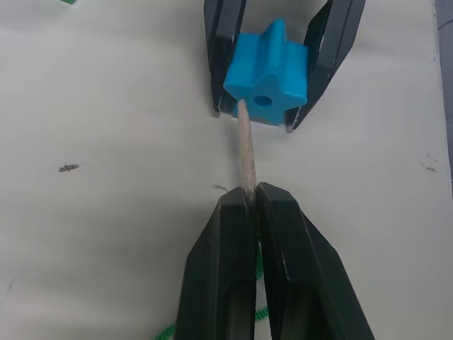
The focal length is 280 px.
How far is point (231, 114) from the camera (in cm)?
13.1
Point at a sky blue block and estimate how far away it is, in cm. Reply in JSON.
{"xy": [269, 74], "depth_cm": 10.1}
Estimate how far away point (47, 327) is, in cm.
9.8
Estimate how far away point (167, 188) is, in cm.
11.6
